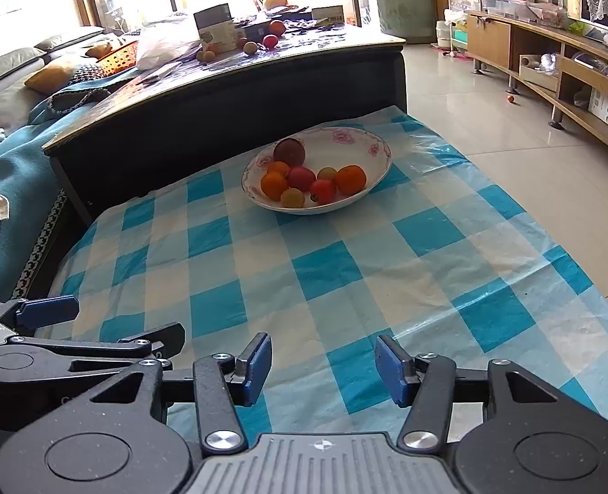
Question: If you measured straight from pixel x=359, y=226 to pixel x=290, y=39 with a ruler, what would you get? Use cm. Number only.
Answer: 53.6

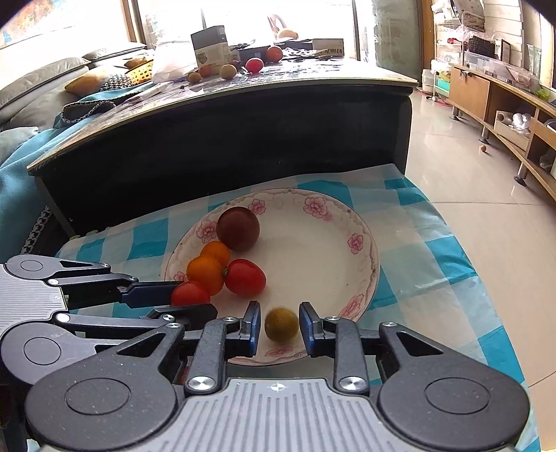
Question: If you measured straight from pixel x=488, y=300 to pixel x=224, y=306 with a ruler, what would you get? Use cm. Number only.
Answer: 23.4

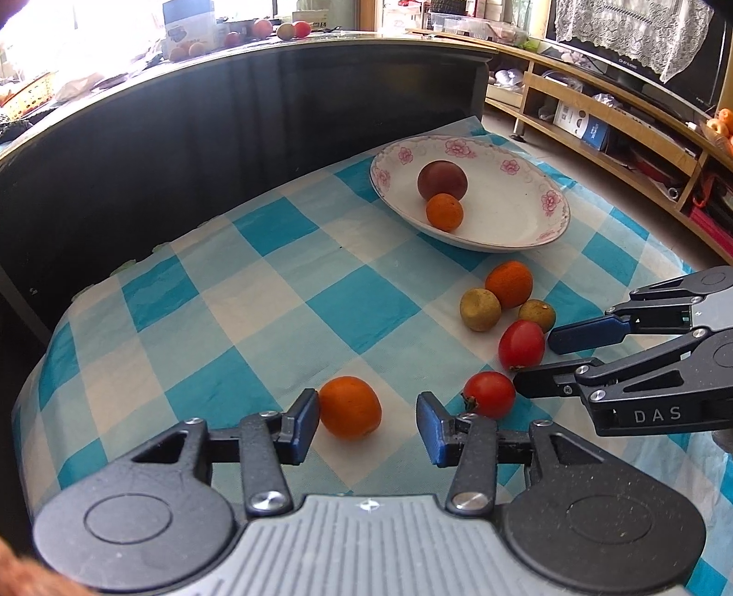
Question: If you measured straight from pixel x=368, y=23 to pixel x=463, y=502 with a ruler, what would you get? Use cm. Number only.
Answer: 293.6

